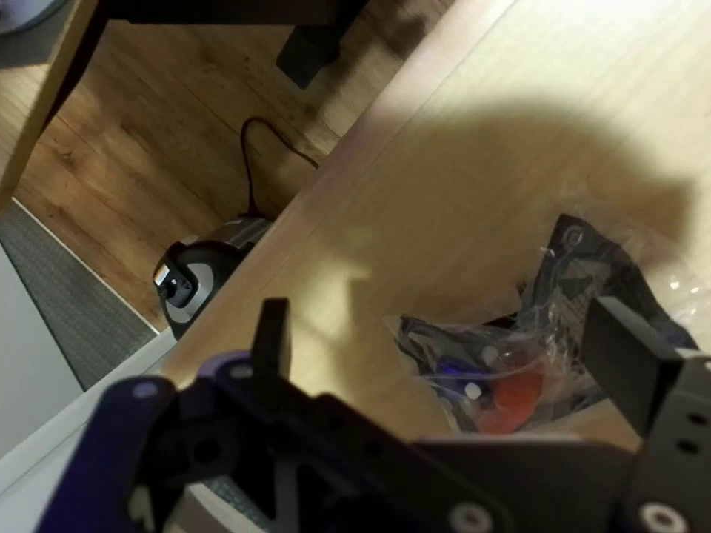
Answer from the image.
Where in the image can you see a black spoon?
black spoon not found

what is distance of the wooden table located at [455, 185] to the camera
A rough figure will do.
about 32 cm

